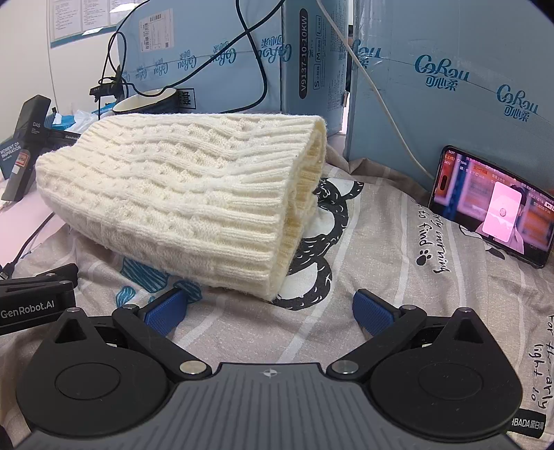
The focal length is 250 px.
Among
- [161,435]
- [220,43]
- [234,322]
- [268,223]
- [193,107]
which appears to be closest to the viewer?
[161,435]

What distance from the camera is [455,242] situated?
0.530 feet

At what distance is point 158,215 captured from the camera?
0.396ft

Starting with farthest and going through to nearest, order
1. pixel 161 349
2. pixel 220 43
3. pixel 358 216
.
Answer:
1. pixel 220 43
2. pixel 358 216
3. pixel 161 349

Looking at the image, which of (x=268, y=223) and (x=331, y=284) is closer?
(x=268, y=223)

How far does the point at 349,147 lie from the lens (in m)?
0.245

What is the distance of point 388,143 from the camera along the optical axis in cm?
21.5

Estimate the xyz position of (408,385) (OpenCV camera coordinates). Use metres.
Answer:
(0.032, 0.035, 0.044)

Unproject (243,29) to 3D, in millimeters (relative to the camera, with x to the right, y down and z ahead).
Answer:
(-28, -230, 232)

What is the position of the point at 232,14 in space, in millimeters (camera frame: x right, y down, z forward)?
(-43, -257, 227)

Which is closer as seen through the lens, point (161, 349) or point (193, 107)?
point (161, 349)

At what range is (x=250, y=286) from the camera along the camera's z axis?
10.8cm

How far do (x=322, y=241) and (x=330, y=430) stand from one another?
0.145m

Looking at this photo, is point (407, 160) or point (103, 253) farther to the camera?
point (407, 160)

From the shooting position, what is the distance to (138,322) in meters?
0.075

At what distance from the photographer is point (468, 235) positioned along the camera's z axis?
167mm

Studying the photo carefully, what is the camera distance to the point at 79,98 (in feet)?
5.011

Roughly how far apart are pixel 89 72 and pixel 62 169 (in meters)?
2.306

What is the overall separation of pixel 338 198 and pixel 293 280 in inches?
3.61

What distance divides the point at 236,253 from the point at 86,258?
11.8 cm

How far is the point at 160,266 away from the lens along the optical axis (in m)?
0.115

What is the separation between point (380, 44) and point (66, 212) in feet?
0.924

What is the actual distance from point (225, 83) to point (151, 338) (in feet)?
1.065
